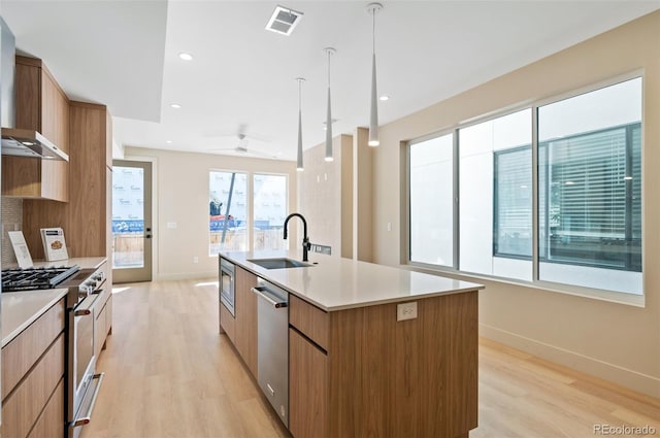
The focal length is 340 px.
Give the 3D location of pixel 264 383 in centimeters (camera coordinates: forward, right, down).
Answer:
(229, -44, 110)

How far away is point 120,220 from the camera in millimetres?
6578

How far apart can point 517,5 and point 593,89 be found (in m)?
1.10

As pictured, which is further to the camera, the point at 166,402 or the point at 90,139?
the point at 90,139

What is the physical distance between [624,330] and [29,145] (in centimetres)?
435

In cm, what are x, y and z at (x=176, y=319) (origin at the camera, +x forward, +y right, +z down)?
(428, -191, 126)

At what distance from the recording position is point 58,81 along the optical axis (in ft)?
9.29

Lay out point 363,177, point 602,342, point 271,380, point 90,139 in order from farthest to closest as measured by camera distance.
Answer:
1. point 363,177
2. point 90,139
3. point 602,342
4. point 271,380

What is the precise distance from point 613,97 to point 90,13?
3.80m

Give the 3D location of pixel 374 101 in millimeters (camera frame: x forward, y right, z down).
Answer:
(2529, 330, -866)

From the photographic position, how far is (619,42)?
268cm

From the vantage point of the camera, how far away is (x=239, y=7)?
7.90ft

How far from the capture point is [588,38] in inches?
111

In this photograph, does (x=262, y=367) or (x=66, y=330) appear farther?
(x=262, y=367)

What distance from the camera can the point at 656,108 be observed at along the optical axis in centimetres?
250

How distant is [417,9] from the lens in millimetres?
2439

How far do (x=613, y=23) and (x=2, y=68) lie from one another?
4.23 m

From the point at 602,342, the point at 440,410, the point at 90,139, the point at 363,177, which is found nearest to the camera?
the point at 440,410

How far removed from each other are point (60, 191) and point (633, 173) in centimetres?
472

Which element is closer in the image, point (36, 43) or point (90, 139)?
point (36, 43)

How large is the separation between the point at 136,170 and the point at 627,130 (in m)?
7.34

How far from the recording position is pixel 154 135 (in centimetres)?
582

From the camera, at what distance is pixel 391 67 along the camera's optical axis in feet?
10.9
